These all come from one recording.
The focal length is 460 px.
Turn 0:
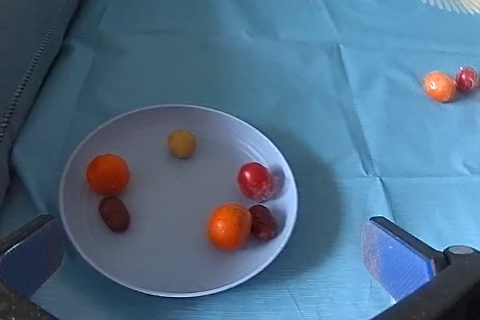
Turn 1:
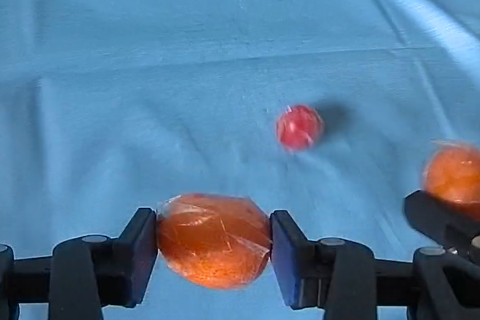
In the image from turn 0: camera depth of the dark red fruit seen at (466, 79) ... 51.8cm
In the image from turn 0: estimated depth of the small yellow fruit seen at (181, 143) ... 41.9cm
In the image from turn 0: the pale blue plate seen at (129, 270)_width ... 19.7cm
